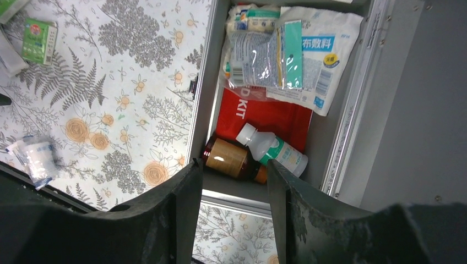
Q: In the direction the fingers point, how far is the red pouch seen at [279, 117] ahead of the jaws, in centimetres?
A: 15.7 centimetres ahead.
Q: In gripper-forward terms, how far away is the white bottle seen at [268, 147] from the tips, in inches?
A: Around 4.3 inches to go.
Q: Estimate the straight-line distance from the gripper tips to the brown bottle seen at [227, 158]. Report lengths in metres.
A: approx 0.186 metres
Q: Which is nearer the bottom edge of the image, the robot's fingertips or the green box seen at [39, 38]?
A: The robot's fingertips are closer to the bottom edge than the green box seen at [39, 38].
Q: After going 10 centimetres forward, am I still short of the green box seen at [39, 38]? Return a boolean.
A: true
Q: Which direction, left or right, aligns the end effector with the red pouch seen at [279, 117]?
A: Going by the photo, right.
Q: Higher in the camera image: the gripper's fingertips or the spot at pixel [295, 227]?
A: The gripper's fingertips are higher in the camera image.
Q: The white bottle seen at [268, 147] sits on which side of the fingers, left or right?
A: Right.
